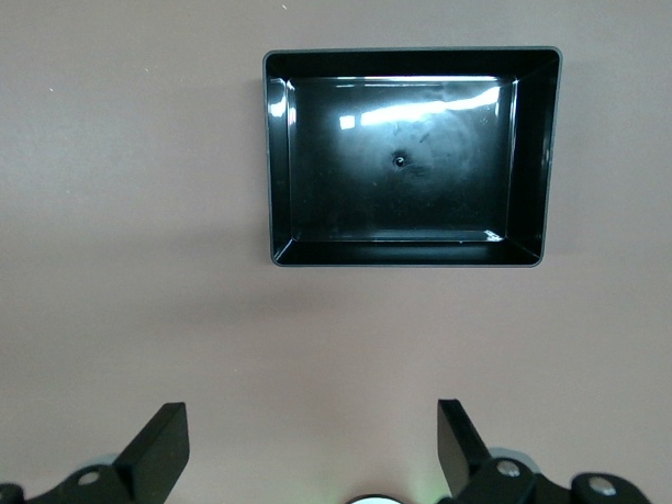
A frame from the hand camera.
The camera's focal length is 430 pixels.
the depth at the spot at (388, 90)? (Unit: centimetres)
I'd estimate 55.4 centimetres.

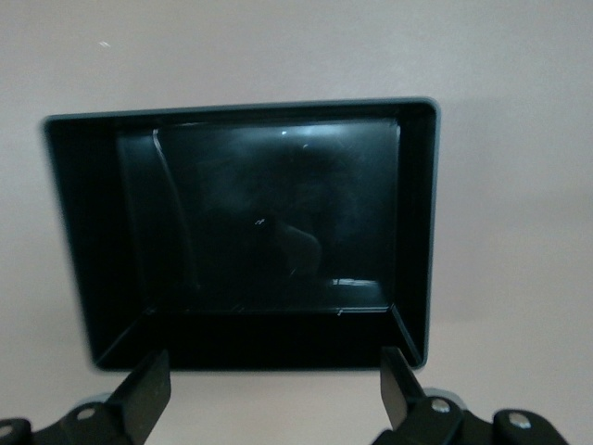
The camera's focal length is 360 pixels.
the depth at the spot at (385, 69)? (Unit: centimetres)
I'd estimate 35.8 centimetres.

